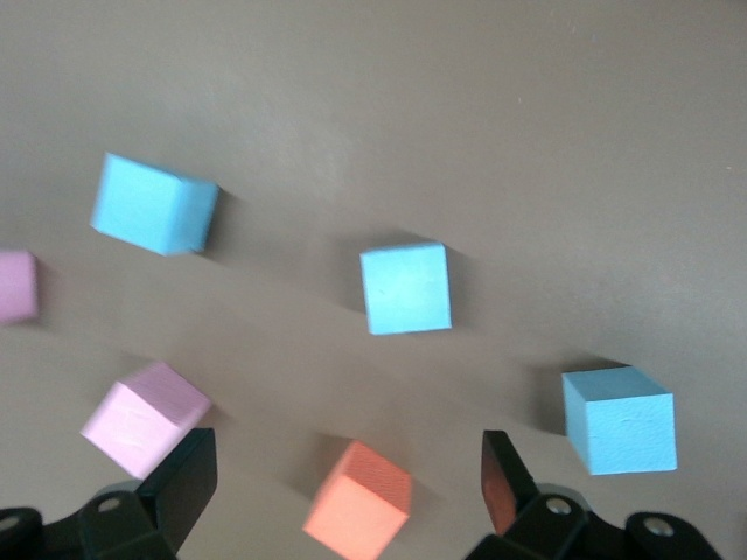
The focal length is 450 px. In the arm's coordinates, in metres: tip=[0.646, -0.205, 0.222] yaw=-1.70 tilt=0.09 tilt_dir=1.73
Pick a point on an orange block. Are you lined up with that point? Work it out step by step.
Orange block: at (358, 501)
Spot straight below the gripper: (389, 325)
Error right in the image ≈ -0.024 m
Error up in the image ≈ -0.129 m
Image right, in the arm's axes = (cos(yaw), sin(yaw)) = (cos(-1.70), sin(-1.70)) = (-0.129, -0.992)
Image up, in the arm's axes = (-sin(yaw), cos(yaw)) = (0.992, -0.129)
Move = error right × image right + error up × image up = -0.024 × (-0.129, -0.992) + (-0.129) × (0.992, -0.129) = (-0.125, 0.040) m
Target = tip + move = (0.646, -0.205) + (-0.125, 0.040) = (0.521, -0.165) m
Length of the move = √((-0.125)² + 0.040²) = 0.131 m
Lined up (within 0.02 m)? 0.131 ≥ 0.02, so no
